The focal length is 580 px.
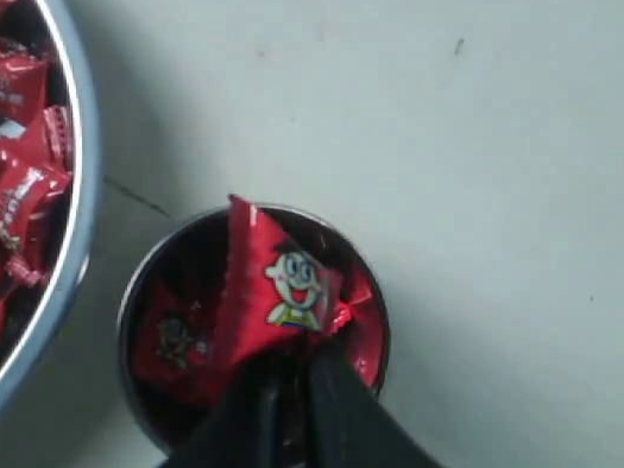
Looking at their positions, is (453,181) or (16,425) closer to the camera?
(16,425)

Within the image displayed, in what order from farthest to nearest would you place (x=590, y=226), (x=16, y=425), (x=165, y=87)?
(x=590, y=226) > (x=165, y=87) > (x=16, y=425)

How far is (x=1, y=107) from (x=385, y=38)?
14.6 cm

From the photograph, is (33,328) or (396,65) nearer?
(33,328)

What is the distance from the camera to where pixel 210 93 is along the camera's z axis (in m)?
0.22

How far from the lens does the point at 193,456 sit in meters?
0.07

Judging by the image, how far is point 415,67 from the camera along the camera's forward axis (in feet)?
0.79

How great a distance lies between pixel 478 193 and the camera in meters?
0.24

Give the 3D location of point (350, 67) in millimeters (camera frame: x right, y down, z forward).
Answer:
(15, -67, 235)

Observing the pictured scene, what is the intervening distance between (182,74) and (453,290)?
13.5cm

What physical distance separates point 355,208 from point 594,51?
0.13m

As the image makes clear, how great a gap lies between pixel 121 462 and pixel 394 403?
0.10m

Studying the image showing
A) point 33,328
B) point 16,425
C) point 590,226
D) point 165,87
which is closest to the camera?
point 33,328

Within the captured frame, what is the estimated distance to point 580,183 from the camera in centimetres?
24.7

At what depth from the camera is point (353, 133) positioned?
0.23 m

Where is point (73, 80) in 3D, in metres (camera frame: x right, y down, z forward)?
(-0.072, -0.047, 0.176)

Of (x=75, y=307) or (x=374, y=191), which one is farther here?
(x=374, y=191)

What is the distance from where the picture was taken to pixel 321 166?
0.23m

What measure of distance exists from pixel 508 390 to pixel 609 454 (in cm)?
4.9

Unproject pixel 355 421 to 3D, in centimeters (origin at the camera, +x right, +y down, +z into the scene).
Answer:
(0.6, 2.7, 8.5)

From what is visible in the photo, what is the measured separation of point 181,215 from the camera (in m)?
0.22

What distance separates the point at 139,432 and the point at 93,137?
0.10 m

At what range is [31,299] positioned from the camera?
0.18m
